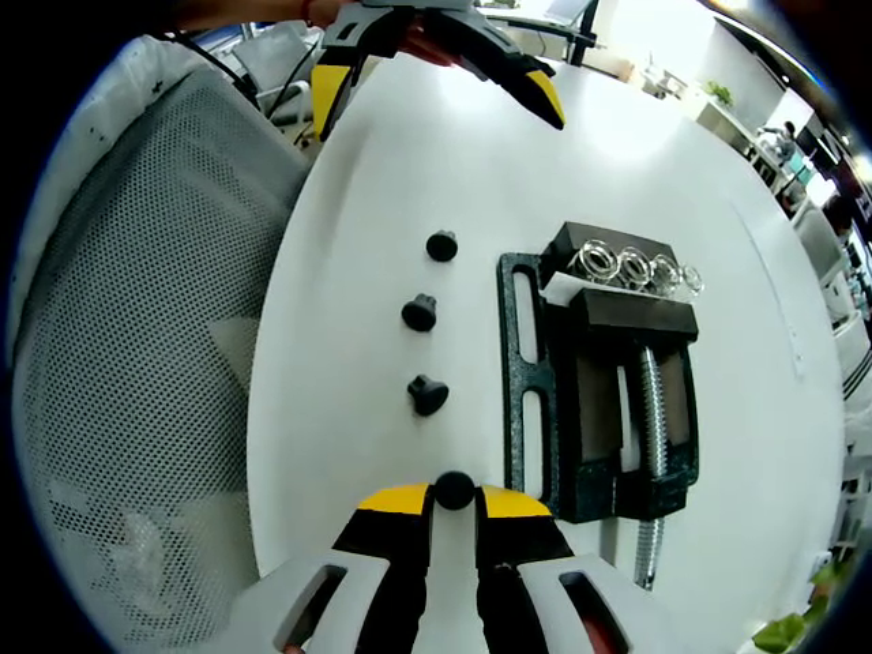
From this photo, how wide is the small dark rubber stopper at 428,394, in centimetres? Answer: My estimate is 1.8 centimetres.
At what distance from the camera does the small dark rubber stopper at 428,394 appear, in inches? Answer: Roughly 5.2 inches.
